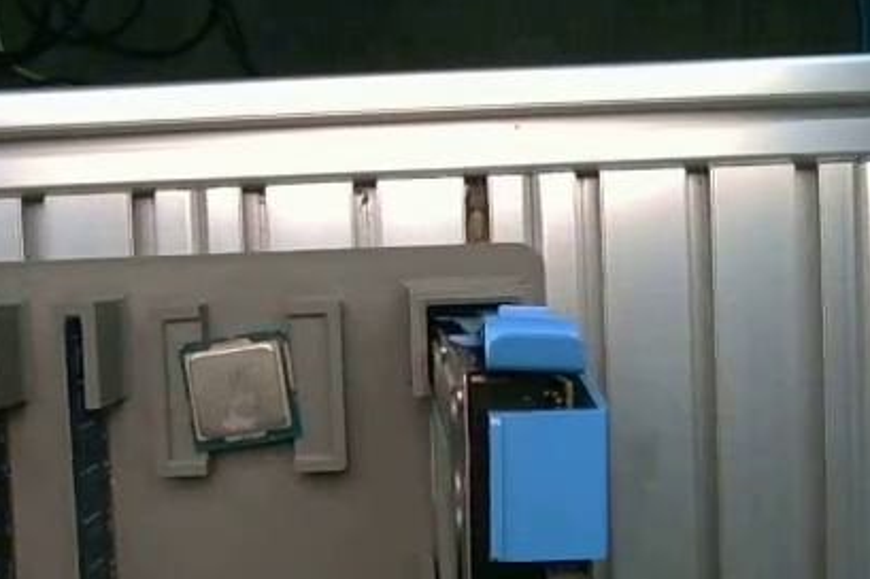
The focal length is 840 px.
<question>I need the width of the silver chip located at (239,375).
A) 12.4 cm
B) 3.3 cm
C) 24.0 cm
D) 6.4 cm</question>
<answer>B)</answer>
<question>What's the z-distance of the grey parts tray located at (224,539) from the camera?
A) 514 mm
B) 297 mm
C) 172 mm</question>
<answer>B)</answer>
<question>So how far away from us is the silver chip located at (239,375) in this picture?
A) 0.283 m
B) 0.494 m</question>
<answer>A)</answer>
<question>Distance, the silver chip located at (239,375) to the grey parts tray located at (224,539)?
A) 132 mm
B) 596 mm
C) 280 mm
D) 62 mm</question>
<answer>D)</answer>
